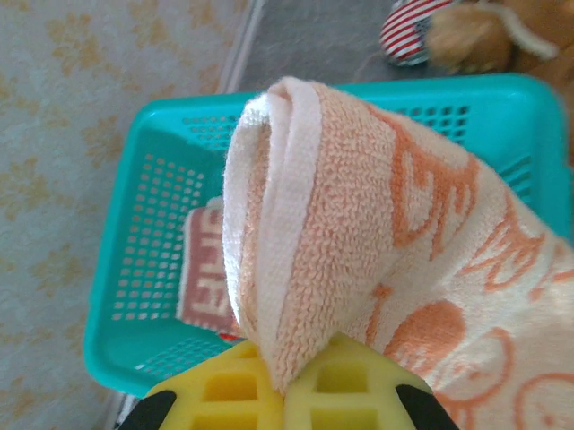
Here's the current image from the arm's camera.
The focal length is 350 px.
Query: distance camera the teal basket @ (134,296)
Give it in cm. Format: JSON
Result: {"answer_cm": 34.8}
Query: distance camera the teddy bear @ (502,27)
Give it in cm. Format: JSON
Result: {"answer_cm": 24.5}
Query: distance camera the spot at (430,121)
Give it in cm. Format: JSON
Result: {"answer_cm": 27.0}
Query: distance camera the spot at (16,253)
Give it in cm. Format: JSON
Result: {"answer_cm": 32.2}
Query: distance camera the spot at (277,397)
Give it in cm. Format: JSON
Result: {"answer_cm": 6.3}
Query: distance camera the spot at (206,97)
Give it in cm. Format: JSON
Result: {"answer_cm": 31.5}
